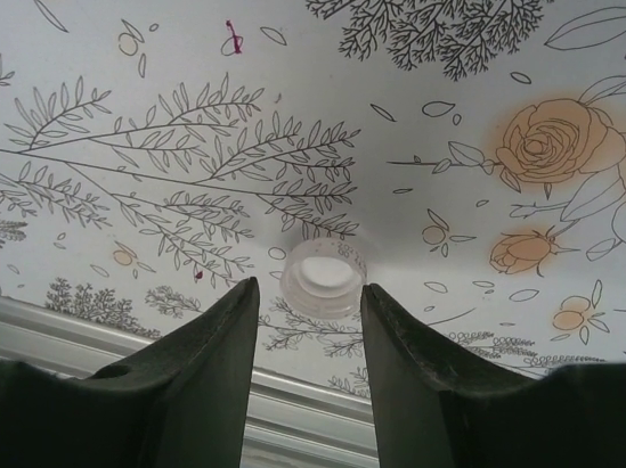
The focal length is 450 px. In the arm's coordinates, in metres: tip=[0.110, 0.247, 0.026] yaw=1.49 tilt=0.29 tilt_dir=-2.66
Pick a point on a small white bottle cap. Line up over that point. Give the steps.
Small white bottle cap: pixel (323, 279)
Going straight down, the gripper lands at: (315, 260)
Offset right in the picture ≈ 0.003 m
Offset up in the picture ≈ -0.009 m
Picture right, in the arm's axes = (cos(yaw), sin(yaw)) = (cos(1.49), sin(1.49)) = (0.081, 0.997)
Picture up, in the arm's axes = (-sin(yaw), cos(yaw)) = (-0.997, 0.081)
Move = offset right * picture right + offset up * picture up = 0.003 * (0.081, 0.997) + (-0.009) * (-0.997, 0.081) = (0.009, 0.002) m
Target = tip + move = (0.110, 0.247) + (0.009, 0.002) = (0.119, 0.249) m
Length of the move = sqrt(0.009^2 + 0.002^2) = 0.009 m
Already lined up (within 0.02 m)? 0.009 < 0.02, so yes
